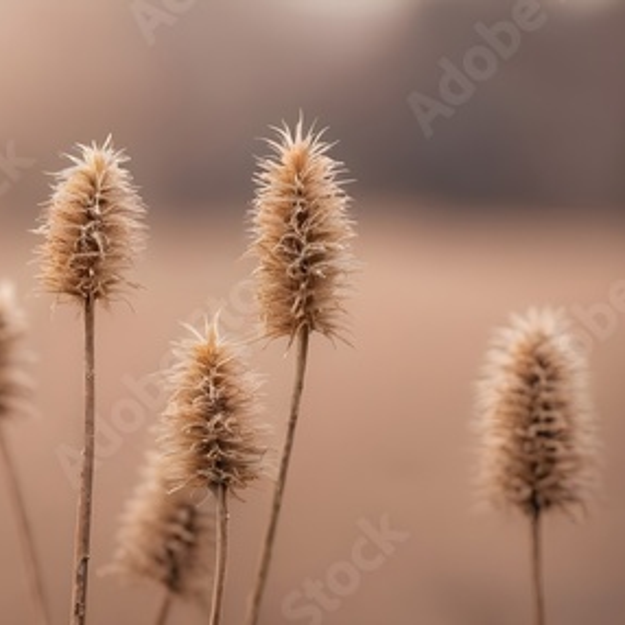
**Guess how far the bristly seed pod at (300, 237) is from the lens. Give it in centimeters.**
~46.0 cm.

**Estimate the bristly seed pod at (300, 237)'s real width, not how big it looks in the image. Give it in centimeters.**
~2.7 cm.

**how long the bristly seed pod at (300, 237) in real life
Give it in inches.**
~2.4 in.

